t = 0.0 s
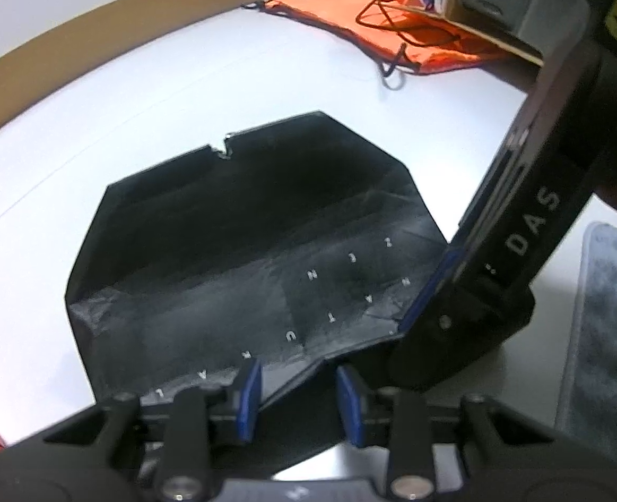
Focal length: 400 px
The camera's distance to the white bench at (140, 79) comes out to 44 cm.
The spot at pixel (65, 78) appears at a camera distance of 41 cm.
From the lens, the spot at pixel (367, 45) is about 47 cm away.
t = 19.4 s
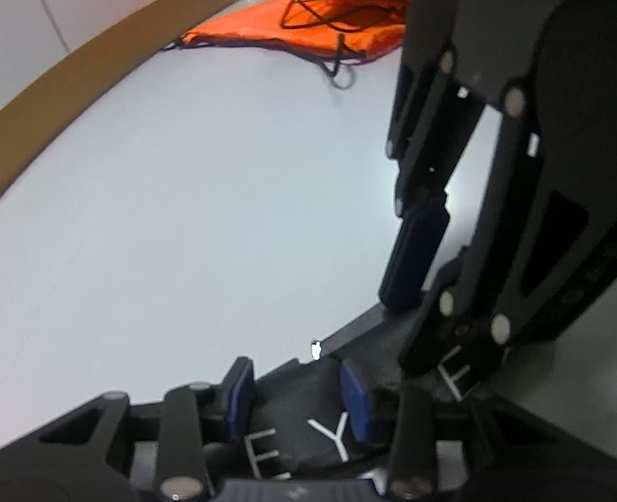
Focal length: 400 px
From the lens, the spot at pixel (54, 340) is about 24 cm away.
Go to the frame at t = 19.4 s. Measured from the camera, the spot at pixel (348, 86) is 38 cm away.
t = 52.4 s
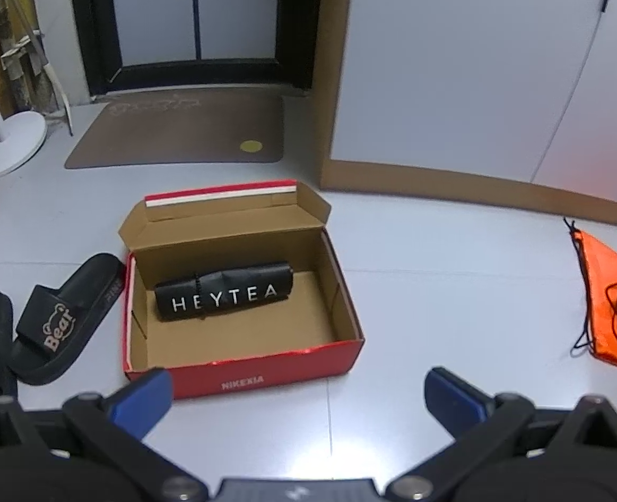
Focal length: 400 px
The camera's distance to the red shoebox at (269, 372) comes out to 47 cm.
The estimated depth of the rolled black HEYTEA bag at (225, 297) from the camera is 56 cm.
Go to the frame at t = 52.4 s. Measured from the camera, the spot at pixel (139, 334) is 50 cm away.
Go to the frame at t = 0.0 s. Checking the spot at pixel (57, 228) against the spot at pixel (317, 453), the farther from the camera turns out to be the spot at pixel (57, 228).
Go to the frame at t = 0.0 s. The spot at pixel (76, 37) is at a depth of 39 cm.
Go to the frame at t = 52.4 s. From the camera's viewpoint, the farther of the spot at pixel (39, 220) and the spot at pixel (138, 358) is the spot at pixel (39, 220).
